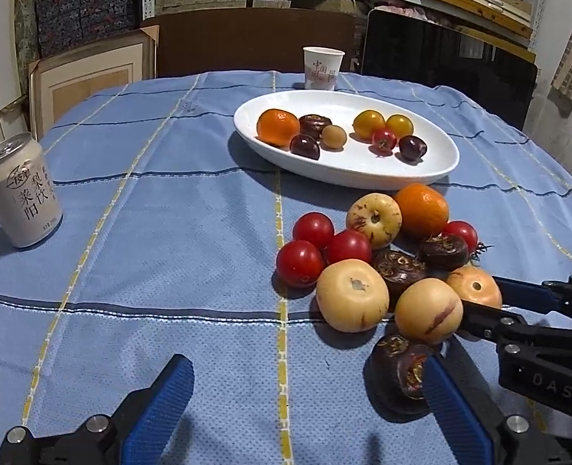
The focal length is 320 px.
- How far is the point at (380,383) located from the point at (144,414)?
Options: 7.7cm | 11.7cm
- 11.7cm
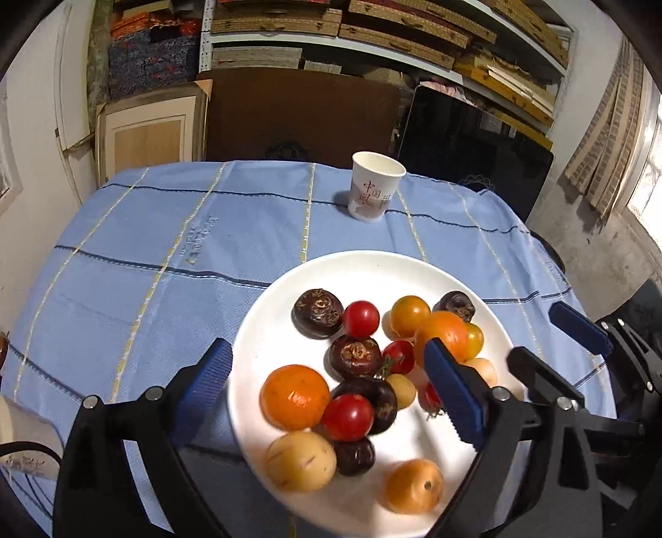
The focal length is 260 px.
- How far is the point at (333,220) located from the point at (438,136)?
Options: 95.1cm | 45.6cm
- 95.1cm
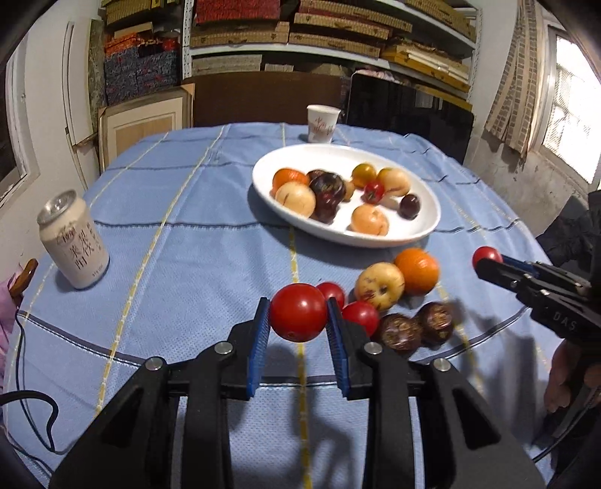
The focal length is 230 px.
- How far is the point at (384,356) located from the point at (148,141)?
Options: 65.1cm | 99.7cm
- 65.1cm
